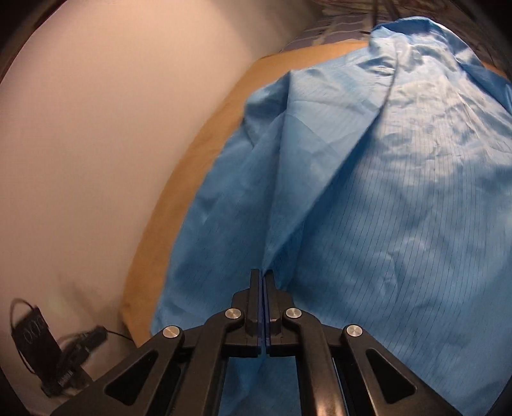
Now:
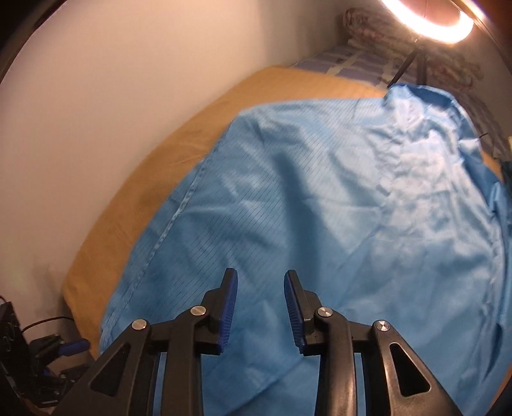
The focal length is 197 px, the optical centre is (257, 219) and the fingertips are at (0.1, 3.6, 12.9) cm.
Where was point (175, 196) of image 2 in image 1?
[201, 194]
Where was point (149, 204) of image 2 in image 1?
[181, 209]
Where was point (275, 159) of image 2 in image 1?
[281, 127]
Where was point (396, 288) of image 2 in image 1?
[440, 216]
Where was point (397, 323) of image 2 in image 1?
[452, 259]
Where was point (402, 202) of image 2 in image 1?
[418, 127]
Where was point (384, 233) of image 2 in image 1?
[408, 162]
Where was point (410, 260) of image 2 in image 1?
[446, 182]
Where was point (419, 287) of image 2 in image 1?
[466, 209]
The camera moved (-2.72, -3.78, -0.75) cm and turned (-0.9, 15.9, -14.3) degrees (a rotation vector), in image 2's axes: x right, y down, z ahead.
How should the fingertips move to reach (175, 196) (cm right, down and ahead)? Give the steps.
Same point in image 1: (201, 194)
Lens distortion: small
Without the rotation = (201, 194) rotated by (0.9, -15.9, 14.3) degrees = (145, 165)
Shift in y = 165 - 196 = -31 px
Pixels from centre = 165 - 219 = -54 px
Depth = (focal length * move down - pixels from centre * move ahead) / shift = (197 * (-3.78) - (-54) * (-0.75)) / (-31) = (-744.66 - 40.5) / (-31) = -785.16 / (-31) = 25.3 cm
Right of the camera ≈ -11.3 cm
Down from the camera ≈ -3.1 cm
From the fingertips = (right, down, depth) - fingertips = (-11.3, -3.1, 25.3) - (0.1, 3.6, 12.9) = (-11.4, -6.7, 12.4) cm
Is that point where the fingertips would close? no
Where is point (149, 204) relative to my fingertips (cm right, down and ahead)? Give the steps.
Same point in image 1: (181, 209)
Lens distortion: too large to triangulate
Depth ≈ 27.0 cm
Right of the camera ≈ -16.7 cm
Down from the camera ≈ -2.4 cm
From the fingertips = (right, down, depth) - fingertips = (-16.7, -2.4, 27.0) - (0.1, 3.6, 12.9) = (-16.8, -6.0, 14.1) cm
Is that point where the fingertips would close? no
